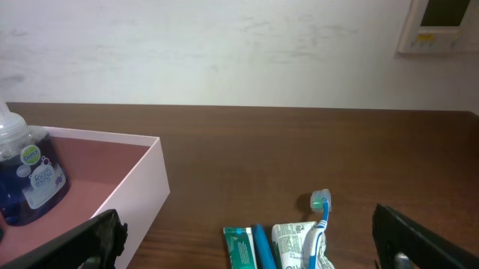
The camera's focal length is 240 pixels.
**Question:** How far ahead of your fingertips is the toothpaste tube located at x=238, y=235, counting only the way the gripper faces?
**Answer:** 13.1 cm

**Question:** what correction lines the end effector up with the toothpaste tube located at x=238, y=235? horizontal and vertical
**Answer:** Right 0.0 cm, down 14.9 cm

